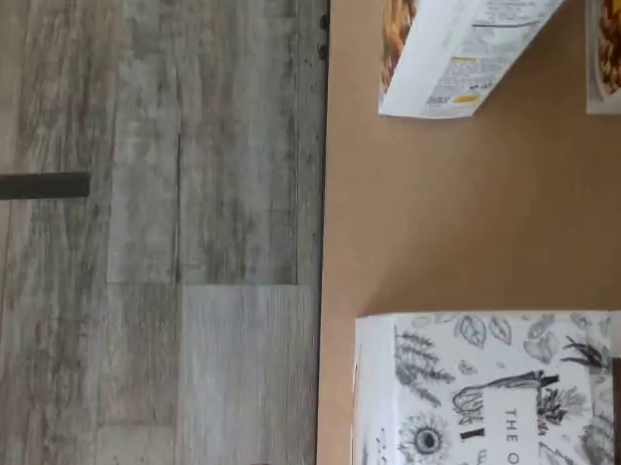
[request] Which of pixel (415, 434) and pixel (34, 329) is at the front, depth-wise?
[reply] pixel (415, 434)
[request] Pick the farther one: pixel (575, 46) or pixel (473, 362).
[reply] pixel (575, 46)
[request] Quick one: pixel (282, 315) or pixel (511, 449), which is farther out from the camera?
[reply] pixel (282, 315)
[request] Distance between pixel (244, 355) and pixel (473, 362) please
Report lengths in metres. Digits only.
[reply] 0.273
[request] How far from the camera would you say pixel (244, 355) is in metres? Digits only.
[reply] 0.422
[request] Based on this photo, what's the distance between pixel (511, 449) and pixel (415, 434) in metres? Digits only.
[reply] 0.026
